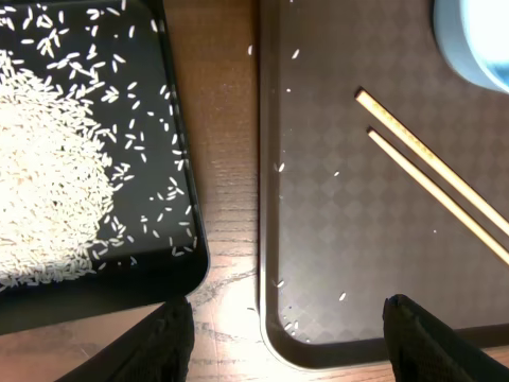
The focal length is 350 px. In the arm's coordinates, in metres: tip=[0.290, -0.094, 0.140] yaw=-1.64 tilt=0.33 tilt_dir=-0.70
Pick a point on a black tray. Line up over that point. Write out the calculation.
Black tray: at (362, 239)
Spot straight below the gripper: (242, 199)
Gap right in the image ≈ 0.091 m
Gap up in the image ≈ -0.034 m
Image right, in the arm's axes = (cos(yaw), sin(yaw)) = (cos(-1.64), sin(-1.64)) = (-0.069, -0.998)
Image up, in the arm's axes = (-sin(yaw), cos(yaw)) = (0.998, -0.069)
Move = gap right × image right + gap up × image up = 0.091 × (-0.069, -0.998) + (-0.034) × (0.998, -0.069) = (-0.040, -0.088) m
New position = tip + move = (0.290, -0.094) + (-0.040, -0.088) = (0.250, -0.182) m
Length of the move = √((-0.040)² + (-0.088)²) = 0.097 m
Lined up already (within 0.02 m)? 0.097 ≥ 0.02, so no
